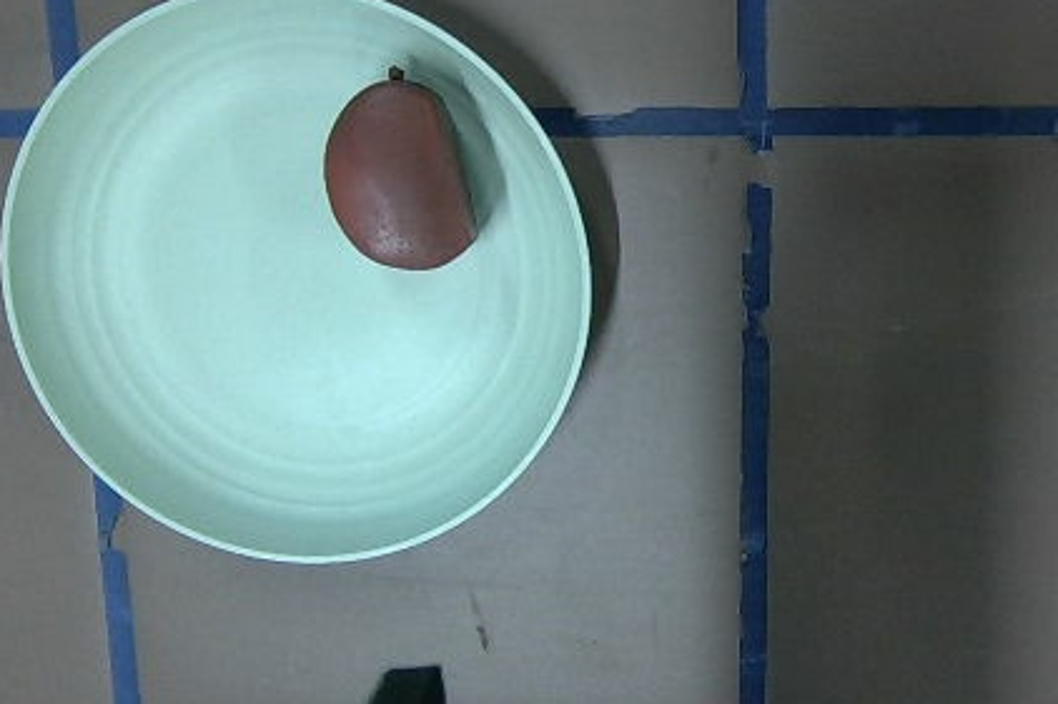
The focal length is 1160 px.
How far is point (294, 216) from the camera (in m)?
0.411
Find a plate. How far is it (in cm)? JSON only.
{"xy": [299, 399], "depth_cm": 42.4}
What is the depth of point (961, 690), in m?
0.445
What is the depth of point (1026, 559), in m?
0.435
